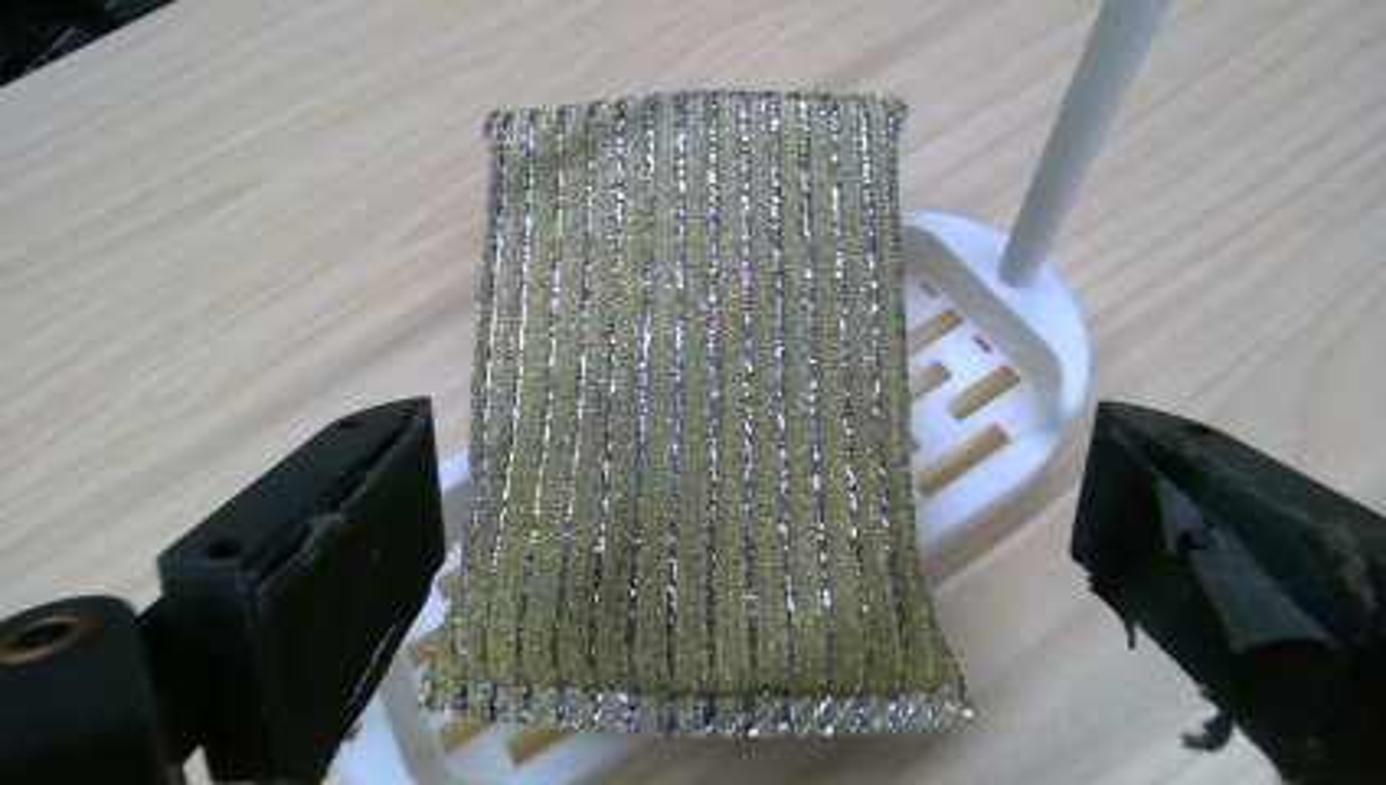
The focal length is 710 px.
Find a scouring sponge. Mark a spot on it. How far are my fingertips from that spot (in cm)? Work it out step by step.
Where the fingertips would meet: pixel (753, 440), depth ≈ 11.4 cm
Scouring sponge: pixel (694, 407), depth ≈ 13.2 cm
Ahead = object depth − fingertip depth = 13.2 − 11.4 = 1.8 cm
Right of the fingertips ≈ -0.9 cm
Down from the fingertips ≈ -0.5 cm
Straight-line distance = √(ahead² + right² + down²) = √(1.8² + (-0.9)² + (-0.5)²) = 2.1 cm
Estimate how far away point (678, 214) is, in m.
0.144
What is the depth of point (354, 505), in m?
0.072
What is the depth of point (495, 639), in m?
0.119
